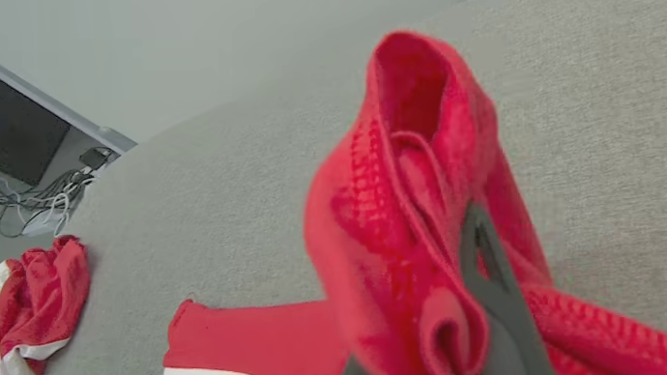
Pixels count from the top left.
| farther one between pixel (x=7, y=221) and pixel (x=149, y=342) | pixel (x=7, y=221) |
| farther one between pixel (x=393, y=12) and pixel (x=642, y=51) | pixel (x=393, y=12) |
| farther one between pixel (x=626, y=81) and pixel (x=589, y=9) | pixel (x=589, y=9) |
